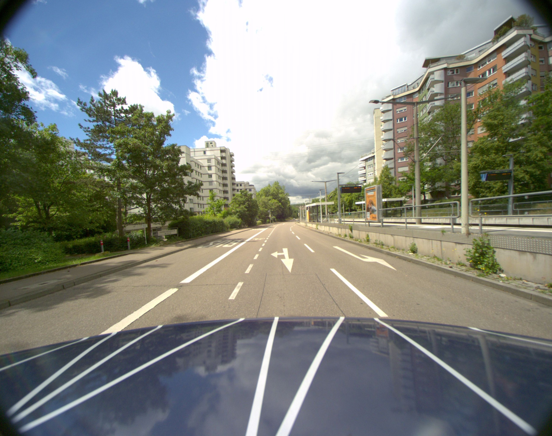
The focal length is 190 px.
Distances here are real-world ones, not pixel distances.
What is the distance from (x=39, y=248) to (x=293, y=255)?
10.7 meters

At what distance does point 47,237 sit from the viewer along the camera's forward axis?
886 centimetres

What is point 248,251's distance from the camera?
1044 centimetres

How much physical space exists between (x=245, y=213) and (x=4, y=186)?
94.7 feet

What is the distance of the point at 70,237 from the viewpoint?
23.1m

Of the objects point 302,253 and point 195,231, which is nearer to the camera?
point 302,253

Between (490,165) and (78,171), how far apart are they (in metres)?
42.2

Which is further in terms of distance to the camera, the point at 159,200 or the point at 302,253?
the point at 159,200

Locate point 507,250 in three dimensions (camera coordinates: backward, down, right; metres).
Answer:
(-4.13, 0.64, 4.90)

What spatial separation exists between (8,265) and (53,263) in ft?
3.99

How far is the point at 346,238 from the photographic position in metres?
13.8

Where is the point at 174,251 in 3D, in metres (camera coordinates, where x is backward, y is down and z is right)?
(-10.81, 1.75, -5.74)

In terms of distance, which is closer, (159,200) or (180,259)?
(180,259)

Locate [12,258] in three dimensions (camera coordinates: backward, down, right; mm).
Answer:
(-7119, 1395, -9719)

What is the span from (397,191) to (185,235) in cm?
4059

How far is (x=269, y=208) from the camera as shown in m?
62.1

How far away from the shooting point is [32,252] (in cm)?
769

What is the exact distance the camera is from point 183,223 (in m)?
16.3

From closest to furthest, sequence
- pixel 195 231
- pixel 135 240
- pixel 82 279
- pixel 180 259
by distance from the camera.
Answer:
1. pixel 82 279
2. pixel 180 259
3. pixel 135 240
4. pixel 195 231

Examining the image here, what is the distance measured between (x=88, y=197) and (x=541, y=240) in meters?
30.4

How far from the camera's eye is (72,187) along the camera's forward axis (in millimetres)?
17889

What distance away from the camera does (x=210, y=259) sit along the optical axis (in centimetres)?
868

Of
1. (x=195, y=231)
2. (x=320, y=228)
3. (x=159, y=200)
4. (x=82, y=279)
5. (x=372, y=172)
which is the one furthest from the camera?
(x=372, y=172)
